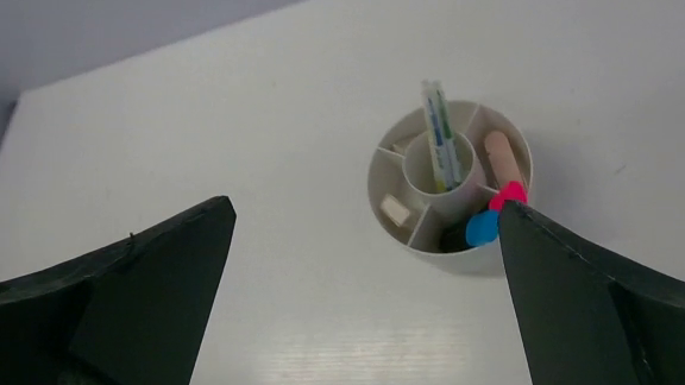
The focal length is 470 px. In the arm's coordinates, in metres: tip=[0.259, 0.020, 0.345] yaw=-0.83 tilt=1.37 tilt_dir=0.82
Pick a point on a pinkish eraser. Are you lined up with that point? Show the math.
Pinkish eraser: pixel (502, 156)
Spot straight below the gripper: (507, 329)
Offset right in the picture ≈ 0.021 m
Offset up in the picture ≈ 0.140 m
Picture right, in the arm's axes = (cos(yaw), sin(yaw)) = (cos(-0.83), sin(-0.83)) = (0.675, -0.738)
Picture up, in the arm's axes = (-sin(yaw), cos(yaw)) = (0.738, 0.675)
Move = offset right × picture right + offset up × picture up = 0.021 × (0.675, -0.738) + 0.140 × (0.738, 0.675) = (0.117, 0.079) m
Target = tip + move = (0.259, 0.020) + (0.117, 0.079) = (0.376, 0.099) m
Distance to move = √(0.117² + 0.079²) = 0.141 m
Lined up (within 0.02 m)? 0.141 ≥ 0.02, so no
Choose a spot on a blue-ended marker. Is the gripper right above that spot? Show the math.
Blue-ended marker: pixel (481, 229)
Spot straight below the gripper: (507, 329)
Offset right in the picture ≈ 0.001 m
Offset up in the picture ≈ 0.064 m
Picture right, in the arm's axes = (cos(yaw), sin(yaw)) = (cos(-0.83), sin(-0.83)) = (0.675, -0.738)
Picture up, in the arm's axes = (-sin(yaw), cos(yaw)) = (0.738, 0.675)
Move = offset right × picture right + offset up × picture up = 0.001 × (0.675, -0.738) + 0.064 × (0.738, 0.675) = (0.048, 0.042) m
Target = tip + move = (0.259, 0.020) + (0.048, 0.042) = (0.307, 0.062) m
Distance to move = √(0.048² + 0.042²) = 0.064 m
Lined up (within 0.02 m)? 0.064 ≥ 0.02, so no
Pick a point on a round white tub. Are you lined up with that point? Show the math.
Round white tub: pixel (397, 203)
Spot straight below the gripper: (507, 329)
Offset right in the picture ≈ -0.073 m
Offset up in the picture ≈ 0.099 m
Picture right, in the arm's axes = (cos(yaw), sin(yaw)) = (cos(-0.83), sin(-0.83)) = (0.675, -0.738)
Picture up, in the arm's axes = (-sin(yaw), cos(yaw)) = (0.738, 0.675)
Move = offset right × picture right + offset up × picture up = -0.073 × (0.675, -0.738) + 0.099 × (0.738, 0.675) = (0.024, 0.121) m
Target = tip + move = (0.259, 0.020) + (0.024, 0.121) = (0.283, 0.141) m
Distance to move = √(0.024² + 0.121²) = 0.123 m
Lined up (within 0.02 m)? 0.123 ≥ 0.02, so no
